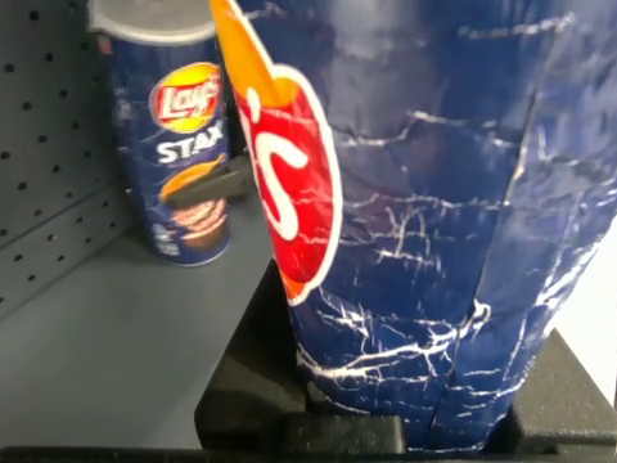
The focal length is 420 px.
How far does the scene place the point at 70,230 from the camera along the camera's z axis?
1.130 feet

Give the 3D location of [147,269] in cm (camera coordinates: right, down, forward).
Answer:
(-13.5, 3.2, 36.9)

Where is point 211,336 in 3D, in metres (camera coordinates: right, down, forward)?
(-0.074, 0.081, 0.330)

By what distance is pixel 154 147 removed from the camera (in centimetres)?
28.6

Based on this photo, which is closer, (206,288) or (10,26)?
(10,26)

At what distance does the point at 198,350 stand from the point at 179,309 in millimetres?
42

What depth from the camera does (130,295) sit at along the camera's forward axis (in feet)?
1.15

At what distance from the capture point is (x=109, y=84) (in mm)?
269

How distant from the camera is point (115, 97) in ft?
0.89

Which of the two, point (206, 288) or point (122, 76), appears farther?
point (206, 288)

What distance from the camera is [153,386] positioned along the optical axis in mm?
296

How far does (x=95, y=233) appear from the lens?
0.36m

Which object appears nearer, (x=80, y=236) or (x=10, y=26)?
(x=10, y=26)

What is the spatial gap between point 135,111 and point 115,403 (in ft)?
0.62

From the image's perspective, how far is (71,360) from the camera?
0.30 meters

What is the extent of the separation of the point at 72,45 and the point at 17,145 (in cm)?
7.4

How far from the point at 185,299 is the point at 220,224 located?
68 millimetres

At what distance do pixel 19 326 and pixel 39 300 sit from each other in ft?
0.08

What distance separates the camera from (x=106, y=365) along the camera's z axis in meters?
0.30

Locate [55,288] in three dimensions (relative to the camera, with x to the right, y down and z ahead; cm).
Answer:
(-19.7, 4.5, 34.6)

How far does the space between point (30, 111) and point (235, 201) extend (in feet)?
0.65
